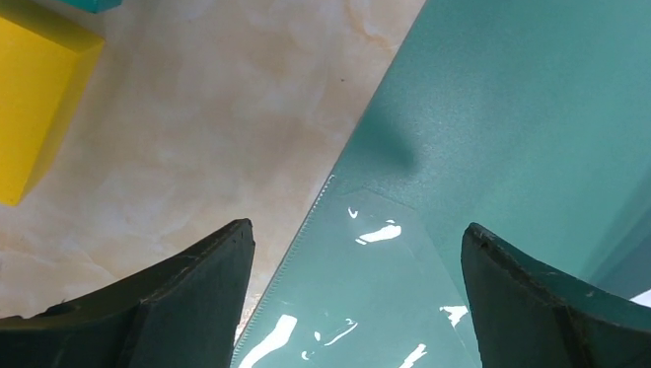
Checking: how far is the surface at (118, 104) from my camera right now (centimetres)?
14.1 centimetres.
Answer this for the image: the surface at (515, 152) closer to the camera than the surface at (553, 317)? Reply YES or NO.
NO.
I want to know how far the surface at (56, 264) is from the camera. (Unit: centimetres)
16.5 centimetres, roughly.
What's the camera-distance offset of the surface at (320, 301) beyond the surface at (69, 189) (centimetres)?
About 4.3 centimetres further away.
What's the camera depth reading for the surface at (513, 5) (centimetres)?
About 14.7 centimetres from the camera.
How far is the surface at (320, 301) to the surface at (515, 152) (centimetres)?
roughly 10.8 centimetres
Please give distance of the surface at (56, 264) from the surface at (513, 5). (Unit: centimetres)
Around 19.2 centimetres, point to point.
